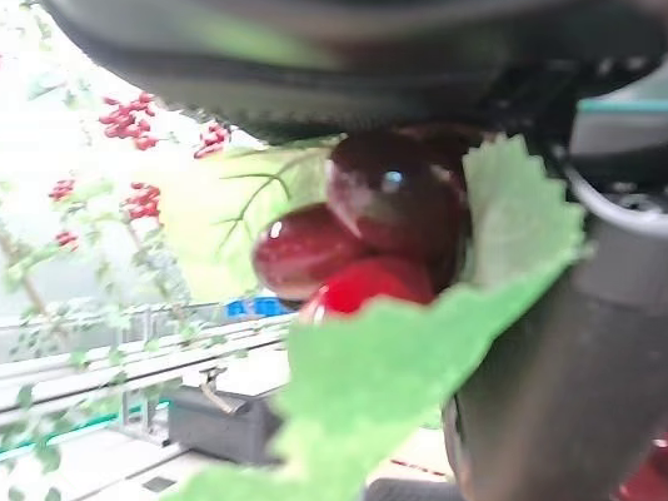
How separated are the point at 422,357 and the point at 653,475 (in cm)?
7.4

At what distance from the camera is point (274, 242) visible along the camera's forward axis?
3.20 inches

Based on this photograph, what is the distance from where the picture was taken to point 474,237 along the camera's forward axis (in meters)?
0.06

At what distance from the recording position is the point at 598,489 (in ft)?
0.20

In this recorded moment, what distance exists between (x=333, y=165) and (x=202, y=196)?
35 millimetres

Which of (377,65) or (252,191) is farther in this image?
(252,191)

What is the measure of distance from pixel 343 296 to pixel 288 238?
0.071 feet

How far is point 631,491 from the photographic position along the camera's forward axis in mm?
79

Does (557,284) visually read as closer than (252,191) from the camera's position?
Yes

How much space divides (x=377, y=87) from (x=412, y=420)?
0.172ft

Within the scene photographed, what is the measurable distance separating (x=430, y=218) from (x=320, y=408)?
0.04 meters

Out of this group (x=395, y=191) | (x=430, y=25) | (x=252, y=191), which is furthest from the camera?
(x=252, y=191)

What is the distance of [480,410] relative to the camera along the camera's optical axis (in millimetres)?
64

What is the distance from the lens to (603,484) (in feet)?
0.19

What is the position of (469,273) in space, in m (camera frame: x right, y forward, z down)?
(0.023, 0.063, 0.004)

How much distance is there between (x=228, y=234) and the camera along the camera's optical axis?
0.09 meters

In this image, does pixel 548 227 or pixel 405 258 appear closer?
pixel 548 227

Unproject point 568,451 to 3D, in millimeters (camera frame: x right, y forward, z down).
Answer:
(38, 56, 32)

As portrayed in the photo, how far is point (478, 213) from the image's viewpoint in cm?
6.0

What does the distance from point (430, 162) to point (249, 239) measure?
47 millimetres

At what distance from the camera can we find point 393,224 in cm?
6.6

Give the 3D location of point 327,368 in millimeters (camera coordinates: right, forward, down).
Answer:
(-1, 60, 19)

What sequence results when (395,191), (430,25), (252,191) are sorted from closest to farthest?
(430,25) → (395,191) → (252,191)
